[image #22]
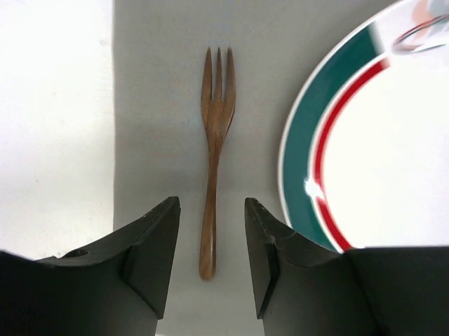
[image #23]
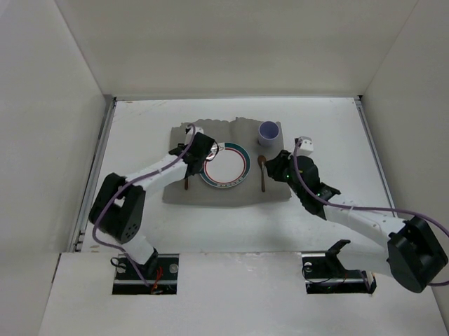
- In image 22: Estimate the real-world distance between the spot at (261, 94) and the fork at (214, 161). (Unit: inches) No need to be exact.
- ~2 inches.
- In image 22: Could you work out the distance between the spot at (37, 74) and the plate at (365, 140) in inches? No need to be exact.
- ~10 inches.
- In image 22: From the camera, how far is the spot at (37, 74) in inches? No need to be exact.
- ~9 inches.
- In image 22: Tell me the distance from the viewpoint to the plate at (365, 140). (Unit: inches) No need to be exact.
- ~7 inches.
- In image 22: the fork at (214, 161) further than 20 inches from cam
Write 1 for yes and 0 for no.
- 0
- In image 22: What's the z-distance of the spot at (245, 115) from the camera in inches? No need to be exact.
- ~8 inches.
